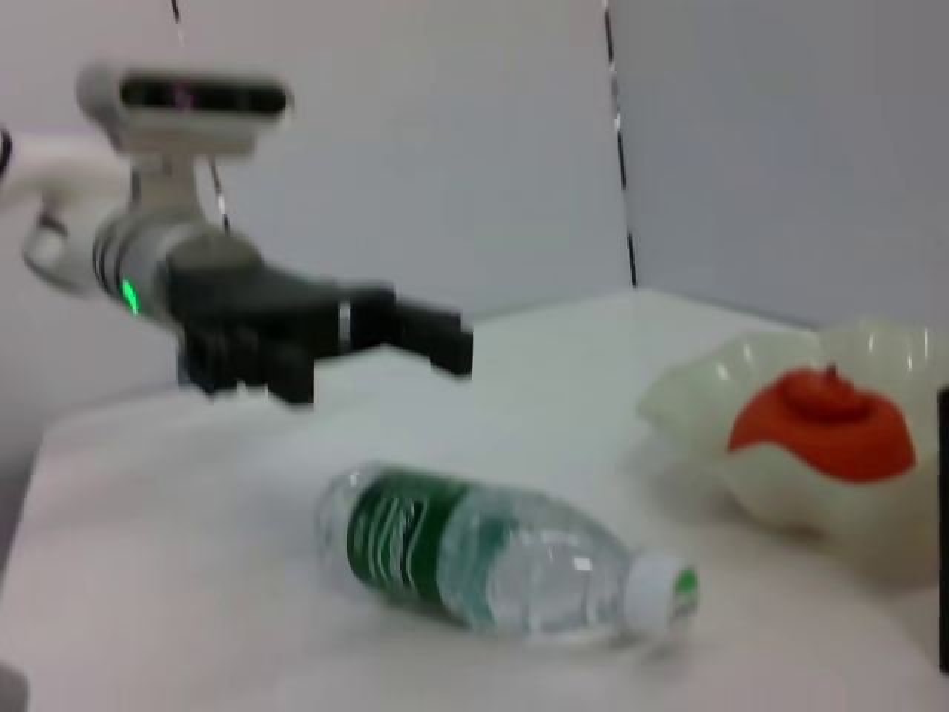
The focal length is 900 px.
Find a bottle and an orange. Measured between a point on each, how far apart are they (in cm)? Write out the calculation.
Bottle: at (498, 555), depth ≈ 35.9 cm
Orange: at (820, 422), depth ≈ 43.0 cm
Gap in the image plane ≈ 16.2 cm
Depth gap = 43.0 - 35.9 = 7.1 cm
Distance = √(gap in the image plane² + depth gap²) = √(16.2² + 7.1²) = 17.7 cm
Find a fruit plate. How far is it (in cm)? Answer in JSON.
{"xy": [699, 401], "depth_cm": 50.8}
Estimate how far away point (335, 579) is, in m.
0.45
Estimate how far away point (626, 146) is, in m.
0.92
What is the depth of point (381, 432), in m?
0.65
